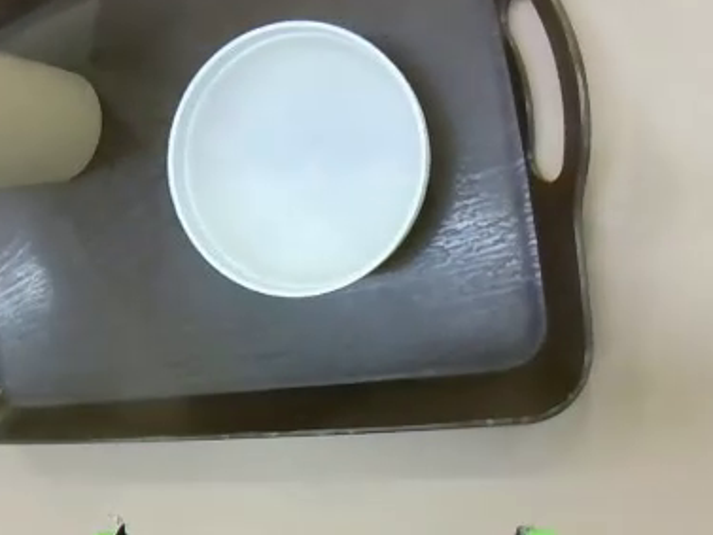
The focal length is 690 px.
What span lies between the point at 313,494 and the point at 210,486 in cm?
6.4

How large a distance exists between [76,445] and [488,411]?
0.268 metres

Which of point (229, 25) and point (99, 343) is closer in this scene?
point (229, 25)

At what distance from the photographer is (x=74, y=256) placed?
38.4 centimetres

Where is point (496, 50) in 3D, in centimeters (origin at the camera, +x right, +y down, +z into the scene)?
(6.5, -10.1, 30.3)

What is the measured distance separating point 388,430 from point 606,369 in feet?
0.346

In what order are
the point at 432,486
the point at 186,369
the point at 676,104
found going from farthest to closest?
the point at 186,369 → the point at 432,486 → the point at 676,104

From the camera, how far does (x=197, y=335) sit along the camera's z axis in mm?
363

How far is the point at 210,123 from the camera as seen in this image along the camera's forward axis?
1.021ft

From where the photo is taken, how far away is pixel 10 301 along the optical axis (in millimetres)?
407

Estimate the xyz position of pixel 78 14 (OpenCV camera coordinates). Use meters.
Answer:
(-0.161, -0.156, 0.370)

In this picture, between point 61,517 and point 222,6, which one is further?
point 61,517

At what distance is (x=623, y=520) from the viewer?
305mm

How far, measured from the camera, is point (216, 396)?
0.364 meters

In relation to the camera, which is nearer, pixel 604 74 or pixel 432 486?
pixel 604 74

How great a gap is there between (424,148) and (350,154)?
0.063 metres

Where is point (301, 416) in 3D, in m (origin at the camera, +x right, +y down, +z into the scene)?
(-0.027, 0.073, 0.331)

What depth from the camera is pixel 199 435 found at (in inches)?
13.43

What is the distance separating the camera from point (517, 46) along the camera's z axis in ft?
0.981

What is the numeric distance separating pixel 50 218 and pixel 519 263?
0.272 m

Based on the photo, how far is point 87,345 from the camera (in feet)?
1.275

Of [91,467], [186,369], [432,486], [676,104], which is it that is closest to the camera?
[676,104]

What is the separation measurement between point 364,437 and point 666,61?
236 mm
